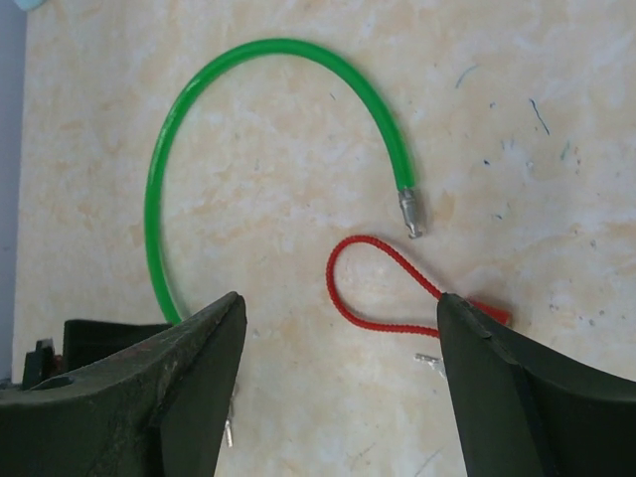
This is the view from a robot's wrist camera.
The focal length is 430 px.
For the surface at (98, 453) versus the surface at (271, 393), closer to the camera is the surface at (98, 453).
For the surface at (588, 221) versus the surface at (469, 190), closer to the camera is the surface at (588, 221).
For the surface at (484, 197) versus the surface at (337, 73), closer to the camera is the surface at (484, 197).
